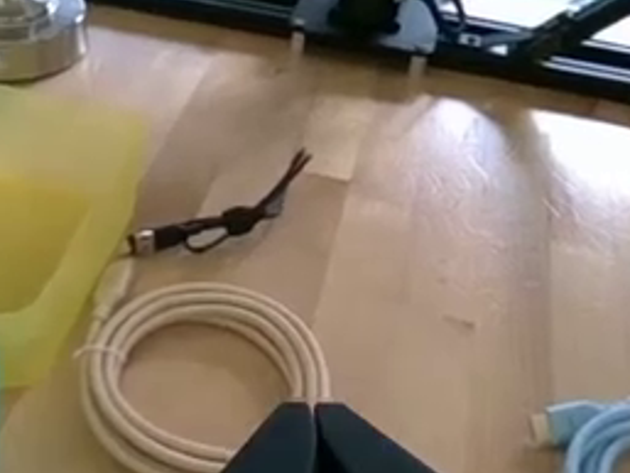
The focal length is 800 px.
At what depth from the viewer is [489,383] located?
0.461 m

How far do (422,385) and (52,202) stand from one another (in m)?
0.272

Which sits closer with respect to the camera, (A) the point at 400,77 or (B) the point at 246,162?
(B) the point at 246,162

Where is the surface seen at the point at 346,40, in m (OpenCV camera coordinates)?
(0.025, -0.169, 0.709)

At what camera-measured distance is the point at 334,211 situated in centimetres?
55.8

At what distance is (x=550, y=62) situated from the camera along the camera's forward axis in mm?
721

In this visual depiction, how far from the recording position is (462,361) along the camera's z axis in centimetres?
47.1

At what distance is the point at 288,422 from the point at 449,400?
36.7 centimetres

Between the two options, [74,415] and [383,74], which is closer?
[74,415]

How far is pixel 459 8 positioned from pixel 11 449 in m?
0.567

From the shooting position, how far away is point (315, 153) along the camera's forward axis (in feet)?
1.996

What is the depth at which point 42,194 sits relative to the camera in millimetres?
529

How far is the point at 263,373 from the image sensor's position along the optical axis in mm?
441

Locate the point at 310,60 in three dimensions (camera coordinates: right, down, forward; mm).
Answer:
(-7, -153, 713)

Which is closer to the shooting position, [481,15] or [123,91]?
[123,91]

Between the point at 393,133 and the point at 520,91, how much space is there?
144 mm

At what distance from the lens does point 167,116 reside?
0.620 m

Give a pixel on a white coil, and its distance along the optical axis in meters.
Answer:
(209, 373), 0.435 meters
